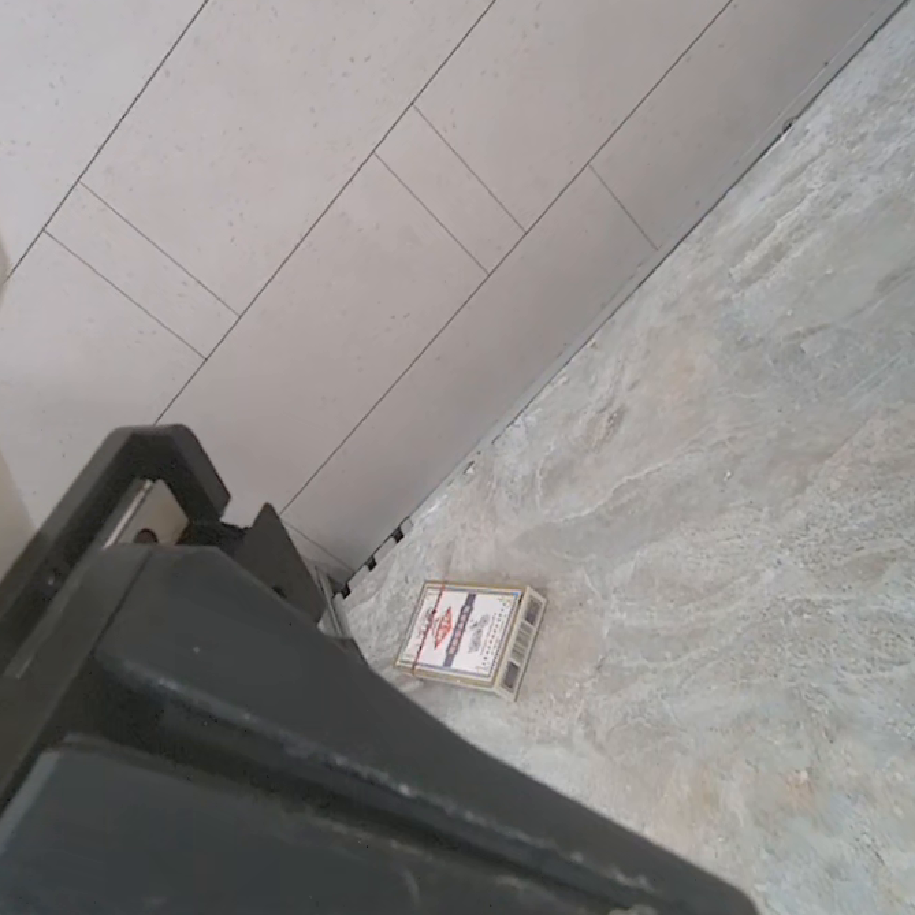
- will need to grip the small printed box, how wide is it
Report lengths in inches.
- 2.3 in.
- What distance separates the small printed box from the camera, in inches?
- 21.8 in.
